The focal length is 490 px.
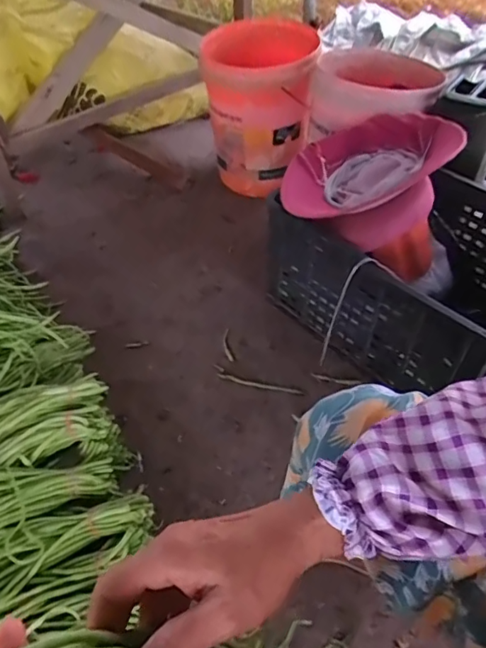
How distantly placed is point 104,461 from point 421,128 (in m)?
0.86

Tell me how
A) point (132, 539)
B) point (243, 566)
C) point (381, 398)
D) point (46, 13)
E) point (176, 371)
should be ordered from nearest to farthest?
point (243, 566) → point (381, 398) → point (132, 539) → point (176, 371) → point (46, 13)

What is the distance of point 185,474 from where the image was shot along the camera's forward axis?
0.84m

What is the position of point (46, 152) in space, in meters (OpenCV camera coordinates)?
(-0.631, -0.551, 1.575)

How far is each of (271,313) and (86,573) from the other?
0.64 m

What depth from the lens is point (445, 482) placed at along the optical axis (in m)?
0.28

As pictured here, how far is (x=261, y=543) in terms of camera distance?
270 mm

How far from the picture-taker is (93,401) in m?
0.82

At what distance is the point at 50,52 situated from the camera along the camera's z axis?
1256mm

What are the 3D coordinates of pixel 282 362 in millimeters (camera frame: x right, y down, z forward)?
(81, 80, 1012)

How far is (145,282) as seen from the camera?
120.3cm

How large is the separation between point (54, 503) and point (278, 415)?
40.9 cm

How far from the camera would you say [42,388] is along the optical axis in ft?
2.59

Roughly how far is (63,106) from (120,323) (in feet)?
2.39

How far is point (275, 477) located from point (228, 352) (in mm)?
302

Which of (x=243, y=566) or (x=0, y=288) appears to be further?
(x=0, y=288)

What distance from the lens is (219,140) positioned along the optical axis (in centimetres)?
137.4

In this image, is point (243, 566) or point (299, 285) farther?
point (299, 285)

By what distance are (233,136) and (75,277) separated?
22.07 inches

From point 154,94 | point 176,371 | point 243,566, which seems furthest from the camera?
point 154,94

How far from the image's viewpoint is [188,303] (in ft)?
3.73

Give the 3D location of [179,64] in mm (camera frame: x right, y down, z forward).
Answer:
(-187, -766, 1448)

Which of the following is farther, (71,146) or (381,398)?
(71,146)
